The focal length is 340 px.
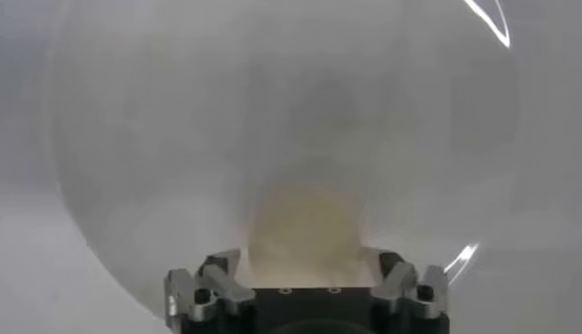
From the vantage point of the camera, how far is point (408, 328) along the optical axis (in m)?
0.138

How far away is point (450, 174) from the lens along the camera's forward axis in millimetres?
253

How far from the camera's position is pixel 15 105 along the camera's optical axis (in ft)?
0.685

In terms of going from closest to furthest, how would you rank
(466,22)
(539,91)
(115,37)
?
(115,37) → (466,22) → (539,91)

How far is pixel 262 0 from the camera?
22.6 centimetres

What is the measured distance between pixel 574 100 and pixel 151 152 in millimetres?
330

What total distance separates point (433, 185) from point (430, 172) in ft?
0.034

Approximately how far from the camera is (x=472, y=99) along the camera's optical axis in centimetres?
24.9

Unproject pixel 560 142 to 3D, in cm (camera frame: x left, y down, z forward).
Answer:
(-22.2, -2.0, 27.9)

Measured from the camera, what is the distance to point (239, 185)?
23.2 centimetres

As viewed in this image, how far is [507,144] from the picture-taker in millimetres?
260

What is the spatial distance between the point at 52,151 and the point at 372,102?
217 mm

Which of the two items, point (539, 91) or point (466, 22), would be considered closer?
point (466, 22)

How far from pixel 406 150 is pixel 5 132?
0.880 ft

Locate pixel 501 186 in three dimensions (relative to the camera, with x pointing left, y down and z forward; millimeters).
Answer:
(-163, 15, 262)

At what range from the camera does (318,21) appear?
0.769ft

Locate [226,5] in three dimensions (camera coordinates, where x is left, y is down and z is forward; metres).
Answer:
(0.042, -0.104, 0.221)

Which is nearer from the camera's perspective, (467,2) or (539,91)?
(467,2)

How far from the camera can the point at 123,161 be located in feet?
0.701

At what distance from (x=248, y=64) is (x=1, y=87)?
0.153 metres

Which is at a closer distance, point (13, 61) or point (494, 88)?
point (13, 61)

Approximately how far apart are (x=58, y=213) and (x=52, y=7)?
12.9cm

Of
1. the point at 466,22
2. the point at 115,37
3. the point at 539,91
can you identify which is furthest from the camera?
the point at 539,91
